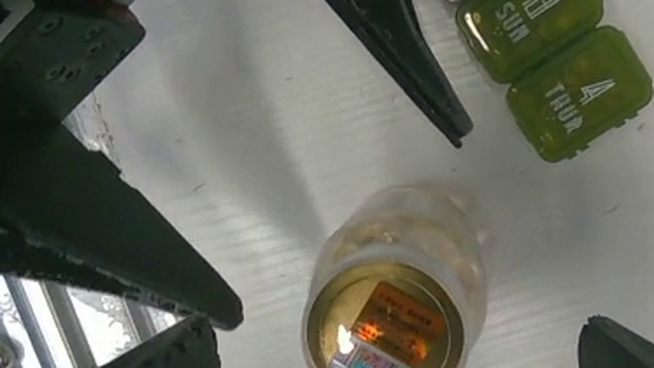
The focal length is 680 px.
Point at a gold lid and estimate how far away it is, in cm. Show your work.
Location: (386, 339)
Edges: (305, 338), (463, 338)
Size in the image = 463 - 305 = 158 px
True size ≈ 3.7 cm
Distance from the camera = focal length * true size / size in the image = 680 * 3.7 / 158 = 15.9 cm
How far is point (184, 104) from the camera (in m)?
0.246
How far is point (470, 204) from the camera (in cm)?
24.4
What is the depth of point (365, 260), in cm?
15.7
